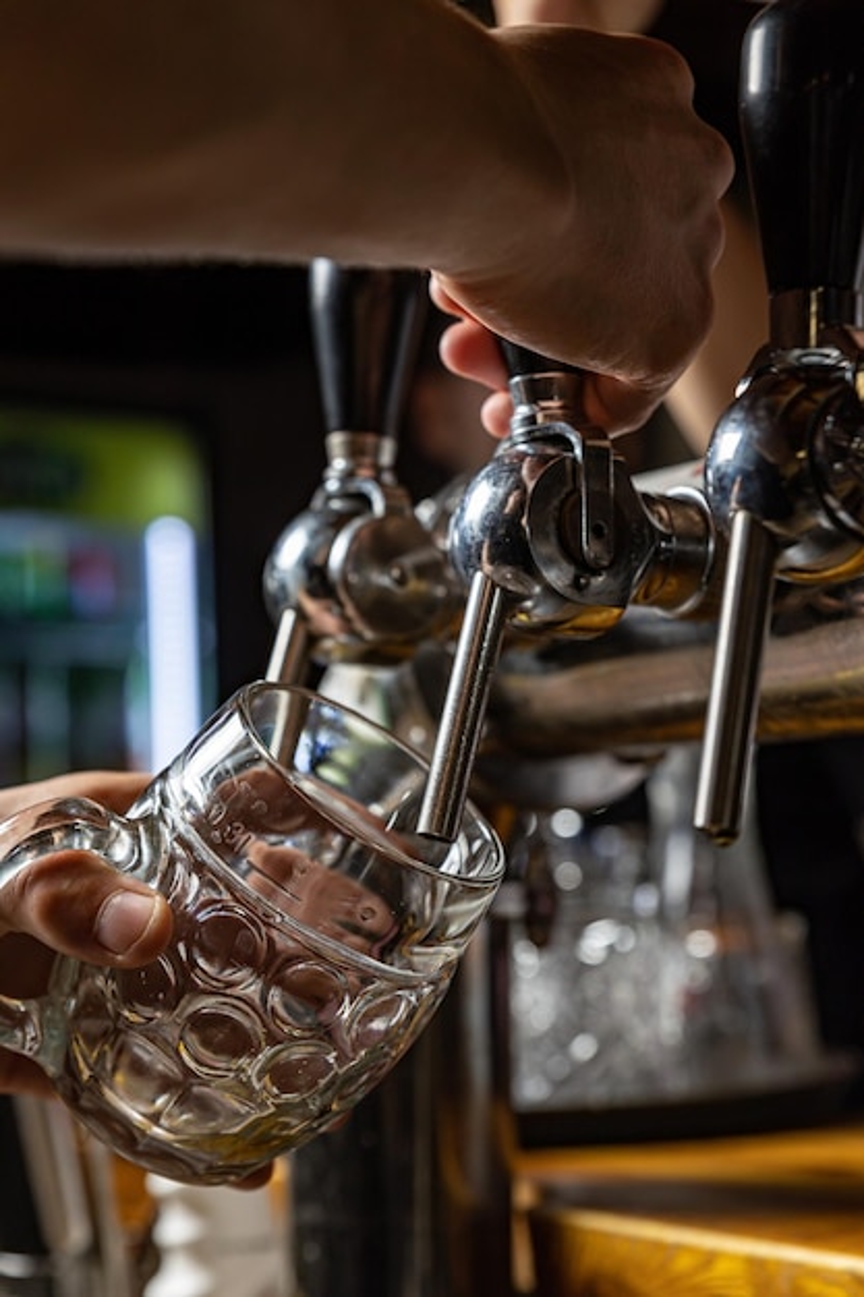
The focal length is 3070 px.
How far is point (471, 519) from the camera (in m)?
1.08
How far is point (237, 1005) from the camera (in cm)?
107.8
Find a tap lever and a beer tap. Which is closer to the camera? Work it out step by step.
Tap lever: pixel (365, 342), depth ≈ 139.3 cm
Beer tap: pixel (554, 554), depth ≈ 106.1 cm
Comparison: 106.1 < 139.3
Answer: beer tap
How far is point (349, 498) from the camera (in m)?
1.35
